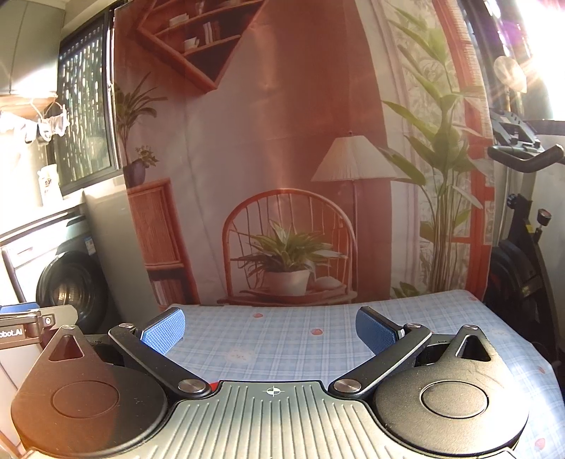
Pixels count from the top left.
distance to point x=128, y=113 minus distance to point x=91, y=409 ... 69.1 centimeters.
point x=288, y=55 distance from lens ... 60.1 centimeters.
range to point x=259, y=137 ... 69.9 centimeters.
